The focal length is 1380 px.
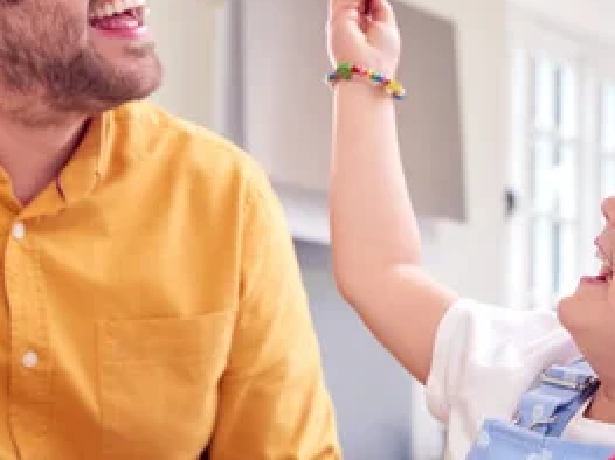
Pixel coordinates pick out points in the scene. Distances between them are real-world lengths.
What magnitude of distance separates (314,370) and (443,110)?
9.90ft

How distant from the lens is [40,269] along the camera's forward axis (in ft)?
4.96

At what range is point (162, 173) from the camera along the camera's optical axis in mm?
1654

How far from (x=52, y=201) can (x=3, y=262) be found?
92 mm

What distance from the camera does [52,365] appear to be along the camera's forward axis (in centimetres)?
148

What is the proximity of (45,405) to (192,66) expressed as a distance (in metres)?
2.62

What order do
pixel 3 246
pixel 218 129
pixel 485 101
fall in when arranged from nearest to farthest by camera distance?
pixel 3 246 → pixel 218 129 → pixel 485 101

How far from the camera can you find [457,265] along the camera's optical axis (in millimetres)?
4915

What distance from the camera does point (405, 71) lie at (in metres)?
4.45

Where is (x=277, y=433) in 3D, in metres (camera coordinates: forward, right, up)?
(1.60, -0.03, -0.24)

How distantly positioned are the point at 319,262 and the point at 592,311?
3.18m

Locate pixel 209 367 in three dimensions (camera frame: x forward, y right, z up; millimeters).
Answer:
(1570, -111, -156)

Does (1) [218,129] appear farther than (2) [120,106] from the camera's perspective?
Yes

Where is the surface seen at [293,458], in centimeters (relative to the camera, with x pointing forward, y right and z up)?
(161, -2, -27)

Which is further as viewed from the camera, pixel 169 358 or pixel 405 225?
pixel 169 358

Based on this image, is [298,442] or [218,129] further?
[218,129]

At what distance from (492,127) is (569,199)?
1003 mm

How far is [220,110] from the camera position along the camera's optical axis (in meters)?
3.95

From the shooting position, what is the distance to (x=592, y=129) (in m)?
6.19

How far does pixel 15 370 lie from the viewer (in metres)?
1.47

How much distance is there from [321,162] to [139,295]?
257cm

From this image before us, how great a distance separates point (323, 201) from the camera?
4.32 m

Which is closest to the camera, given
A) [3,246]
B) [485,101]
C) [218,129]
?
[3,246]
